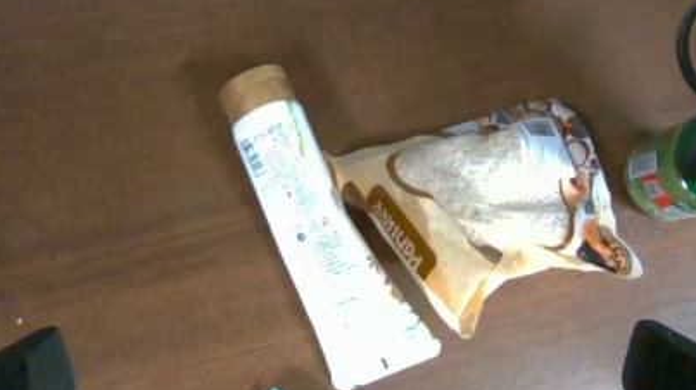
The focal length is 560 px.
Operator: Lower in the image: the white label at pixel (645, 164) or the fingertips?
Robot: the fingertips
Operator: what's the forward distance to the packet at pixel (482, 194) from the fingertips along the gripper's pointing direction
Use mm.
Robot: 265
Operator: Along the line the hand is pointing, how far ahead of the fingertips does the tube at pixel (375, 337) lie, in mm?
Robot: 184
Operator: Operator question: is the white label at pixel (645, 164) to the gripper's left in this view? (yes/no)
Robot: no
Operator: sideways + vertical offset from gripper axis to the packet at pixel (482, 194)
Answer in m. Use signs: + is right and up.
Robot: (+0.090, -0.120)
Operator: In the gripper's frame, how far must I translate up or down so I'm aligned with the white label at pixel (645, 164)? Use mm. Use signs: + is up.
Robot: -111
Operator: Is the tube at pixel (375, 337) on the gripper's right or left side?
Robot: right
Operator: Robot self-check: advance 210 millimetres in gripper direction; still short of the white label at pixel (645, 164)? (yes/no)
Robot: yes
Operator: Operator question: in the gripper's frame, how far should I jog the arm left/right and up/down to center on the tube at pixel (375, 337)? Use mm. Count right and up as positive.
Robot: (+14, -172)
